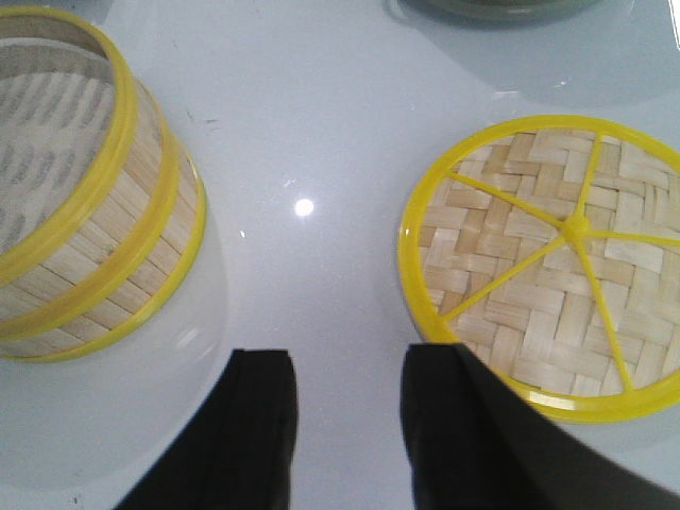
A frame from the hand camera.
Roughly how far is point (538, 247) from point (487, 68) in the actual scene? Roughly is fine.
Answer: 19 cm
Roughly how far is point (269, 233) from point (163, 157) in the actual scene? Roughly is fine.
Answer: 10 cm
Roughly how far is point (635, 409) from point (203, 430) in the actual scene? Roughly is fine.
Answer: 30 cm
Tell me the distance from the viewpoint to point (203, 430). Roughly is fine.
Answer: 8 cm
